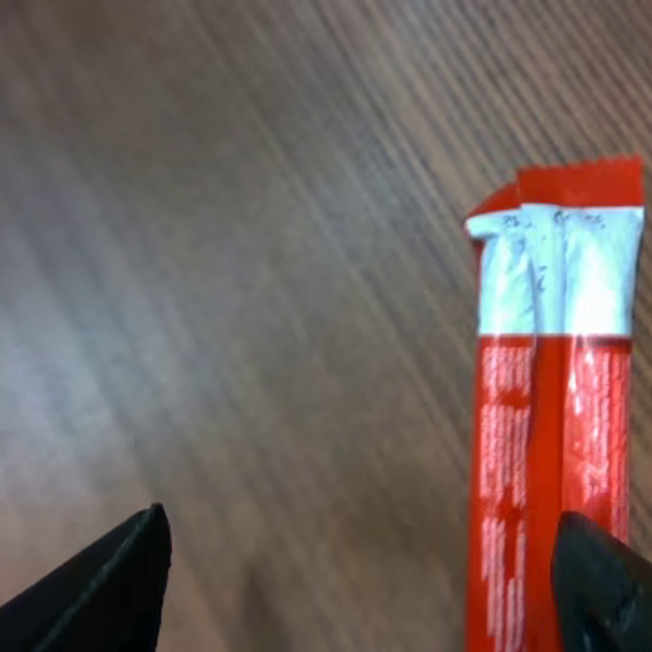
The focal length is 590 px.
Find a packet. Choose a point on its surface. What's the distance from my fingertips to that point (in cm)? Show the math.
Where the fingertips would meet: at (358, 540), depth: about 9.5 cm
Packet: at (556, 227), depth: about 11.0 cm
Forward = object depth - fingertip depth = 11.0 - 9.5 = 1.5 cm
Right of the fingertips: about 3.7 cm
Down from the fingertips: about -5.3 cm
Straight-line distance = sqrt(forward^2 + right^2 + down^2) = sqrt(1.5^2 + 3.7^2 + (-5.3)^2) = 6.6 cm
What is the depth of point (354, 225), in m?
0.130
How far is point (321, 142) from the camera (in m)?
0.134
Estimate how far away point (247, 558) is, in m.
0.127
